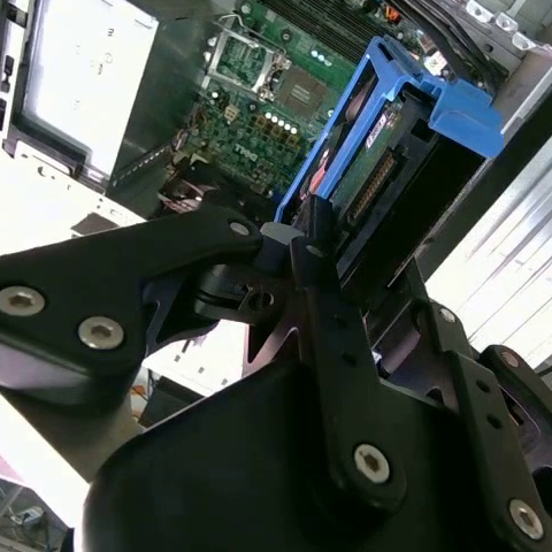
Quick check: width of the processor chip? (Unit: centimeters)
Answer:
approximately 4.2 centimeters
